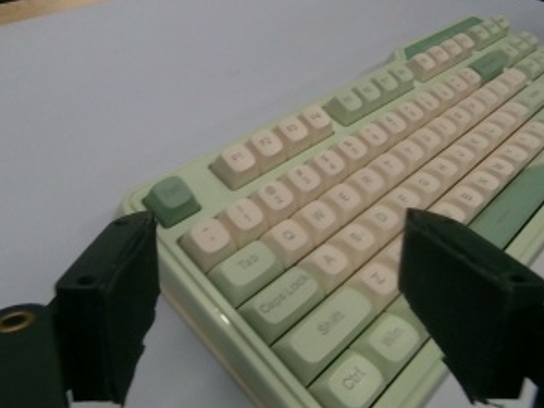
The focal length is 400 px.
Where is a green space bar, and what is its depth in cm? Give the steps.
Position in the image: (500, 221)
Edges: (505, 190), (531, 215)
Apparent size = √((531 - 505)² + (215 - 190)²) = 36 px
Actual size ≈ 1.7 cm
Distance = focal length × actual size / apparent size = 400 × 1.7 / 36 = 18.9 cm
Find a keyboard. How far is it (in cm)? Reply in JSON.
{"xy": [473, 133], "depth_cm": 23.4}
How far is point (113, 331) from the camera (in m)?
0.068
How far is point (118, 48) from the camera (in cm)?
32.8
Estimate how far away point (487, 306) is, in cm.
7.1
